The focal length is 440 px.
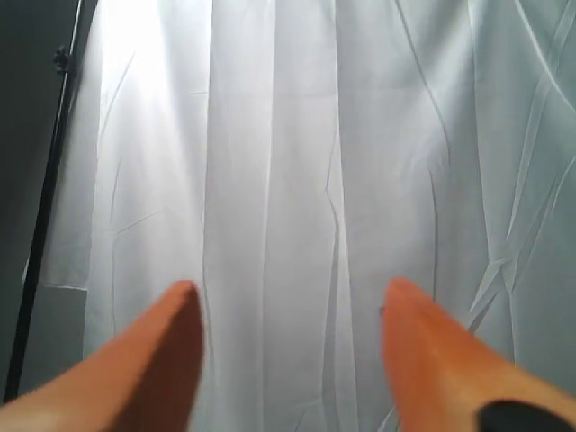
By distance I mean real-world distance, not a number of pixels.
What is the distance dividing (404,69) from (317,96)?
169 millimetres

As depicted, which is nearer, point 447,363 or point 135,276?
point 447,363

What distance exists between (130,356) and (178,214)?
0.712m

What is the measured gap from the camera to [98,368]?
77mm

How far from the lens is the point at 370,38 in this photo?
0.817 meters

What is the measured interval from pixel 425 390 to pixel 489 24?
861 millimetres

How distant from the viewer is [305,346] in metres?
0.740

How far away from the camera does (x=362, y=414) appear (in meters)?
0.719

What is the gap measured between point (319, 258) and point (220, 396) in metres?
0.274

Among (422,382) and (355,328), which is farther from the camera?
(355,328)

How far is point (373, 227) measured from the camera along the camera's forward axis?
0.781 metres

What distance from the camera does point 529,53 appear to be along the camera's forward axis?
0.789 metres

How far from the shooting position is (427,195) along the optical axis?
79.0 cm

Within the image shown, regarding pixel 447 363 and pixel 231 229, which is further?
pixel 231 229

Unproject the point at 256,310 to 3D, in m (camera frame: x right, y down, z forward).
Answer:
(-0.050, 0.192, 0.750)

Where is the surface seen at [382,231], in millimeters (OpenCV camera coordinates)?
(168, 62, 780)

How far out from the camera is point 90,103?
83.0 centimetres
